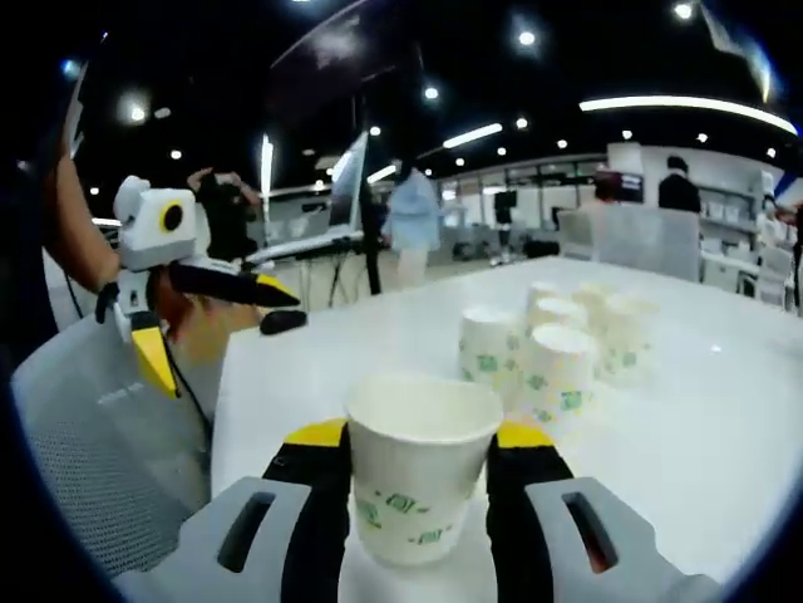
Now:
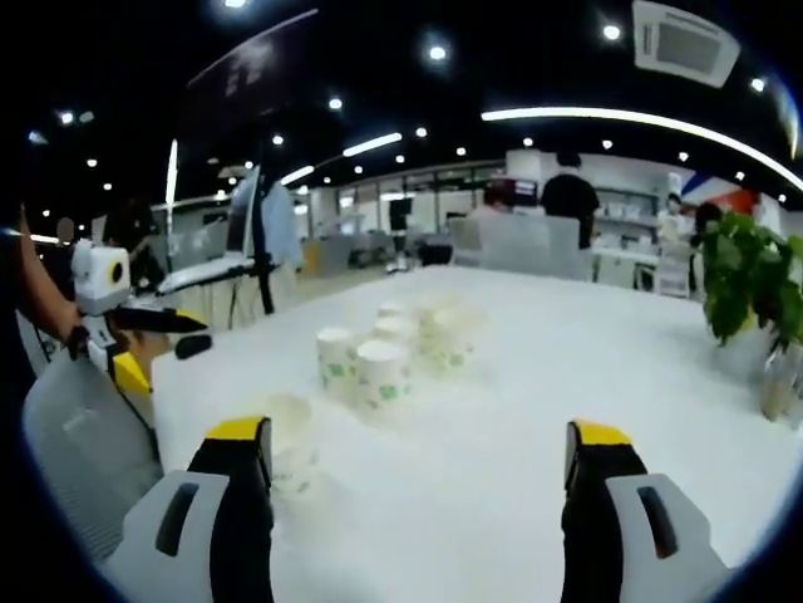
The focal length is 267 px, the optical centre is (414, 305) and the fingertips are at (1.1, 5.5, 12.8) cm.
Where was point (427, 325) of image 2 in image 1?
[597, 314]
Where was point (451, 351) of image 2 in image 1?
[625, 347]
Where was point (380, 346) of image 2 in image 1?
[562, 332]
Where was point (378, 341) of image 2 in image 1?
[555, 326]
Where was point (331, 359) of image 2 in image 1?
[482, 348]
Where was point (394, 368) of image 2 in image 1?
[587, 363]
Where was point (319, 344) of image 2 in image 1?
[465, 326]
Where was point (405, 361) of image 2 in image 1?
[598, 355]
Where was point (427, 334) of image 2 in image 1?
[599, 323]
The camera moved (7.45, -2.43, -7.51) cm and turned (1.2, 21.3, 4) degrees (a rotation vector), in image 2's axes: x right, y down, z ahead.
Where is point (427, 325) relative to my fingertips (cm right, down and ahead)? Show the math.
In image 1: (597, 314)
Lens distortion: too large to triangulate
Depth by eye: about 35.6 cm
Right of the camera = (x - centre x) * depth / focal length = (427 - 414) * 35.6 / 267 = 1.7 cm
Down from the camera = (y - centre y) * depth / focal length = (325 - 305) * 35.6 / 267 = 2.7 cm
From the fingertips = (right, down, depth) - fingertips = (1.7, 2.7, 35.6) - (1.1, 5.5, 12.8) = (0.6, -2.8, 22.8) cm
Would closing now pinch that exact spot? no
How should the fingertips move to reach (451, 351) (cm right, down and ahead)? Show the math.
In image 1: (625, 347)
Lens distortion: too large to triangulate
Depth by eye: about 32.9 cm
Right of the camera = (x - centre x) * depth / focal length = (451 - 414) * 32.9 / 267 = 4.6 cm
Down from the camera = (y - centre y) * depth / focal length = (351 - 305) * 32.9 / 267 = 5.7 cm
From the fingertips = (right, down, depth) - fingertips = (4.6, 5.7, 32.9) - (1.1, 5.5, 12.8) = (3.5, 0.2, 20.1) cm
Would closing now pinch that exact spot? no
